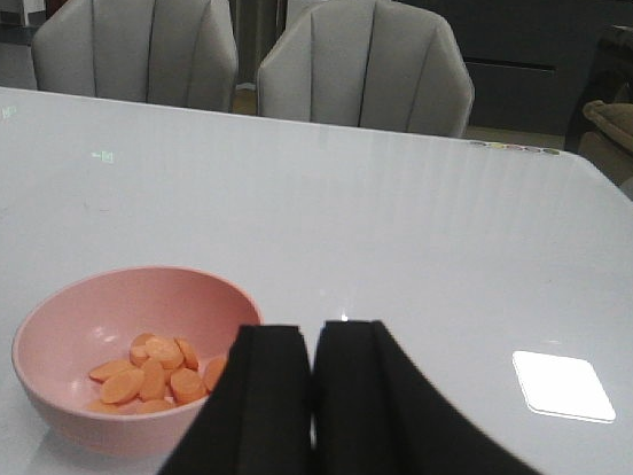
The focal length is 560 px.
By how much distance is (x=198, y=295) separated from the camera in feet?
1.264

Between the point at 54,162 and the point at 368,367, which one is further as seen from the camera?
the point at 54,162

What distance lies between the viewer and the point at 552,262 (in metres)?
0.569

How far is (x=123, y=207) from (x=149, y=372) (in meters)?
0.268

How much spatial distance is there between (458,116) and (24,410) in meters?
1.056

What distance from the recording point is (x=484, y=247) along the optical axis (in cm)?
58.4

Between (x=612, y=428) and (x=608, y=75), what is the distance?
6.230 ft

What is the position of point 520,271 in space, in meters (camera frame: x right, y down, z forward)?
(0.192, 0.032, 0.546)

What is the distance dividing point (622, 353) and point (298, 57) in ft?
3.265

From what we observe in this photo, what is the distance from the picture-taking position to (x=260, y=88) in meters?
1.236

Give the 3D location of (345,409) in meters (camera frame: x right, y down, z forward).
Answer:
(0.005, 0.027, 0.092)

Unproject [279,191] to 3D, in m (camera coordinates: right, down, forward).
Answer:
(-0.043, -0.054, 0.654)

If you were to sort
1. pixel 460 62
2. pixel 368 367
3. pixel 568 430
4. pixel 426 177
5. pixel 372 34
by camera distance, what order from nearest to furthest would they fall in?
pixel 368 367
pixel 568 430
pixel 426 177
pixel 460 62
pixel 372 34

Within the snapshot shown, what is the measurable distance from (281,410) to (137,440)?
220mm

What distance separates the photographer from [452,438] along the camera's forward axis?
79 millimetres

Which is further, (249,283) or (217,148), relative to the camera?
(217,148)

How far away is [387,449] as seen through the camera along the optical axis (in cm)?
8.4

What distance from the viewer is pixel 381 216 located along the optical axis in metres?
0.622

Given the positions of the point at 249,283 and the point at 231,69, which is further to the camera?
the point at 231,69

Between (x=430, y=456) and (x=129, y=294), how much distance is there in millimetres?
334

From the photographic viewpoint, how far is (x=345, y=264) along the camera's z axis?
20.56 inches

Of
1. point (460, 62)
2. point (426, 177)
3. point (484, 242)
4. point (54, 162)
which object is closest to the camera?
point (484, 242)

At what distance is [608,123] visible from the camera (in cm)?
153.3
